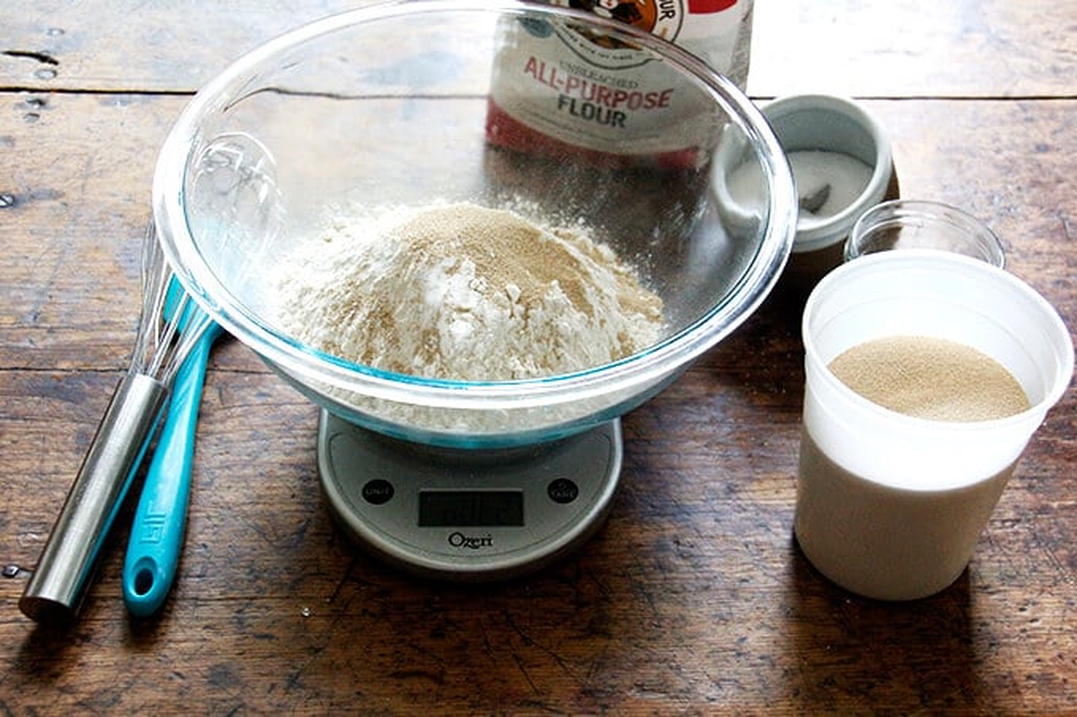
[INFO] the clear plastic cup at pixel <909, 462> distance from lens (mm): 852
[INFO] distance from the scale display screen at pixel <471, 508> to the wire whisk at pixel <114, 443> (mm): 170
[INFO] the scale display screen at pixel <471, 508> depth value (mm): 914
